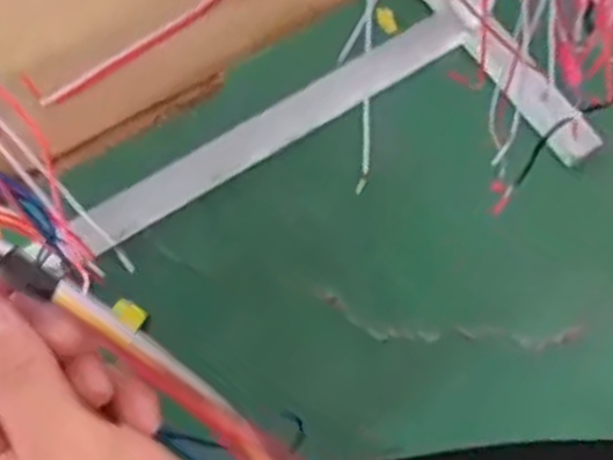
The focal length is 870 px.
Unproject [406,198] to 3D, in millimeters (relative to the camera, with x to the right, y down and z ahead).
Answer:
(127, -41, 1145)

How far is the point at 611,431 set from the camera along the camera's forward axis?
102.8cm

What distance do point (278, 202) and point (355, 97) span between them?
180 millimetres

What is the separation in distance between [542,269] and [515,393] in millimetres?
173

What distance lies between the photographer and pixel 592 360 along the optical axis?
105.8 centimetres

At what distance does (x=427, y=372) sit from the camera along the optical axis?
1.042m

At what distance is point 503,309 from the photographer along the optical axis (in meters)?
1.112

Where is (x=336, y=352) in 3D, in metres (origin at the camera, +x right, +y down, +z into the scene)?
(0.034, 0.145, 1.049)

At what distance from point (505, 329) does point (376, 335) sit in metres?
0.162

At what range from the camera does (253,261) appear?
1085 mm

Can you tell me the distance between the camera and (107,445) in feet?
0.707

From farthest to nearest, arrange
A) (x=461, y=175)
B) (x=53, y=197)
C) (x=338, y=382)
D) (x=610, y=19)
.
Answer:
(x=461, y=175) → (x=338, y=382) → (x=610, y=19) → (x=53, y=197)

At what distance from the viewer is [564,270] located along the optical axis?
1.127 m

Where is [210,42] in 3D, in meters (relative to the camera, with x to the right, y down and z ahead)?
(-0.051, -0.099, 0.454)

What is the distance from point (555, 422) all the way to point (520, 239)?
23.3 centimetres

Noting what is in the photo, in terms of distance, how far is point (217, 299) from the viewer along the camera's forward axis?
1.055 m

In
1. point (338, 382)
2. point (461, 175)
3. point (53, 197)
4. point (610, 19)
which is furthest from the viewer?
point (461, 175)

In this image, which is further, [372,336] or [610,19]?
[372,336]

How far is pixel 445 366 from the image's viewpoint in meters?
1.044

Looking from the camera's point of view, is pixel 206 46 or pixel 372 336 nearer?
pixel 206 46

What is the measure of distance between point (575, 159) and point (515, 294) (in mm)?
188

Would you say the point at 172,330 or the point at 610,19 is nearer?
the point at 610,19
